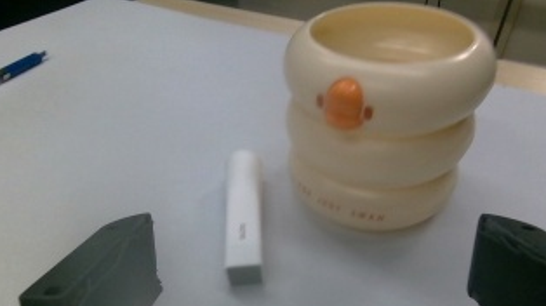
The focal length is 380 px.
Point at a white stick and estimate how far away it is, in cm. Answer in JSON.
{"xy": [244, 216], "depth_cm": 20.7}
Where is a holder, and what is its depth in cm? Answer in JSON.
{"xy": [385, 115], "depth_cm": 16.1}
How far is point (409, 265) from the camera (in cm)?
20.3
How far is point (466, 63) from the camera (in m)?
0.16
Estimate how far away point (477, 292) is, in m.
0.09
